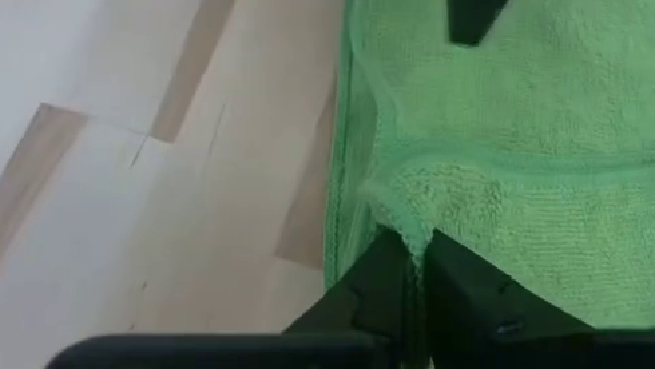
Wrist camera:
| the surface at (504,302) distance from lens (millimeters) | 65 |
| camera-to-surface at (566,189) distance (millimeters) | 156 |
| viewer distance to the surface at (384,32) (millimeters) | 164 |
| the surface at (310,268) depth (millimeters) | 145 |
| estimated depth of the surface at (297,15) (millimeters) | 164 |
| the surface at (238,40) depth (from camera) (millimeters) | 159 |
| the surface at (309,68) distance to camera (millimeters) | 160 |
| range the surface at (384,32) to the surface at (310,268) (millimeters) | 93 |
